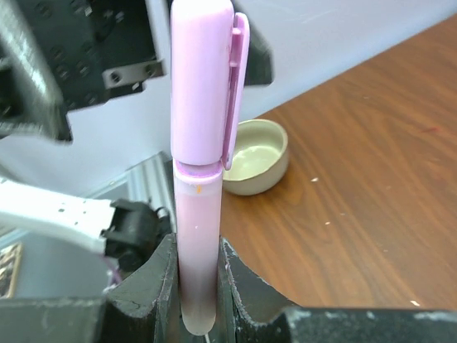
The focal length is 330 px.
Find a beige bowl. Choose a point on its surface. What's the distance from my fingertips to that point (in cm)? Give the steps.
Where the fingertips would meet: pixel (198, 243), depth ≈ 14.9 cm
Beige bowl: pixel (260, 161), depth ≈ 59.8 cm
Forward = object depth − fingertip depth = 59.8 − 14.9 = 44.9 cm
Right of the fingertips ≈ 10.8 cm
Down from the fingertips ≈ -9.6 cm
Total distance = √(forward² + right² + down²) = √(44.9² + 10.8² + (-9.6)²) = 47.2 cm
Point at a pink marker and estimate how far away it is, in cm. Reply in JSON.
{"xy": [210, 35], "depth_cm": 7.1}
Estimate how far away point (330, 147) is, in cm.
56.4
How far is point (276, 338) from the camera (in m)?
0.038
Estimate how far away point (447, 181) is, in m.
0.445
